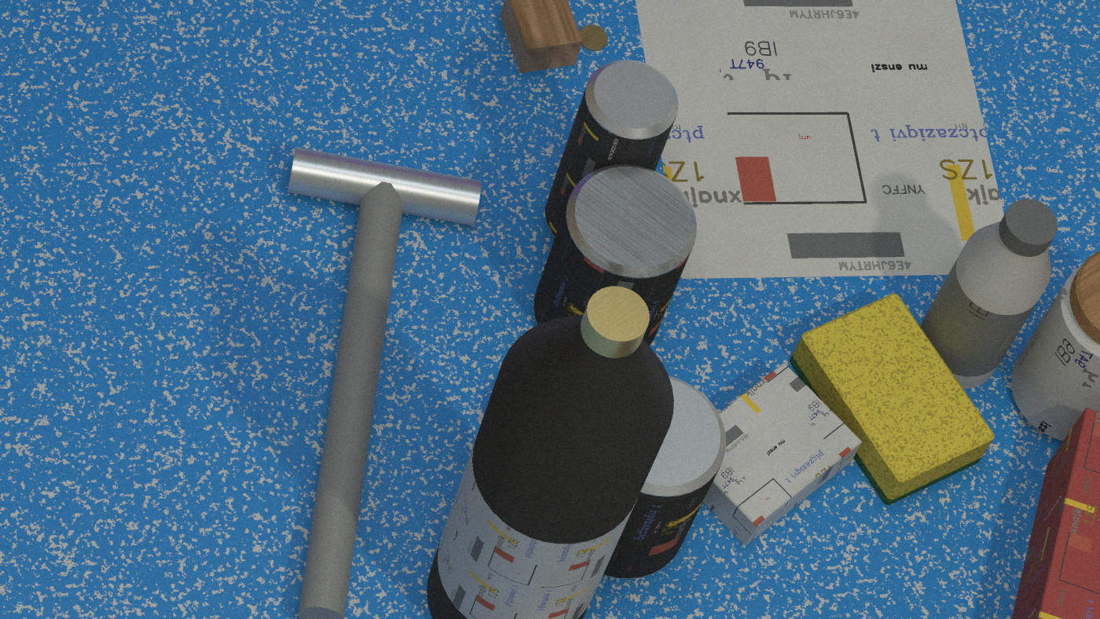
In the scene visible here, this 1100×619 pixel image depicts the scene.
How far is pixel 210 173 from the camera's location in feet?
6.131

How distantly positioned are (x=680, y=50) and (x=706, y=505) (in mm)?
315

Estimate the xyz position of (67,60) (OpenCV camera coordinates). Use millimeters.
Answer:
(-284, -147, 1890)

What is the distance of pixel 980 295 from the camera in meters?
1.807

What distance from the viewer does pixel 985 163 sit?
1975 mm

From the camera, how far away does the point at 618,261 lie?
1.758 m

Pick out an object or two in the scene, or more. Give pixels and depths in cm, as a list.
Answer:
- bottle (555,466): 154.7 cm
- box (775,453): 181.2 cm

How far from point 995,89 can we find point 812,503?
33.0cm

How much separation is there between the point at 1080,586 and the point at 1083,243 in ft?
0.932

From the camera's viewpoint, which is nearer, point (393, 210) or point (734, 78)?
point (393, 210)

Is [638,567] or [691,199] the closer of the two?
[638,567]

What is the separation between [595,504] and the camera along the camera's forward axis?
1578 millimetres

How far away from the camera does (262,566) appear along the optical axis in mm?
1747

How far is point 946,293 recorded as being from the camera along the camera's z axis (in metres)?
1.840

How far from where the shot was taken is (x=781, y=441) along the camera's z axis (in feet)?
5.961

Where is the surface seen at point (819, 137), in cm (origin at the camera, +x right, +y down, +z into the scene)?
(16.5, -10.6, 196.2)

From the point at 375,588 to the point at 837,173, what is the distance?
0.409 m
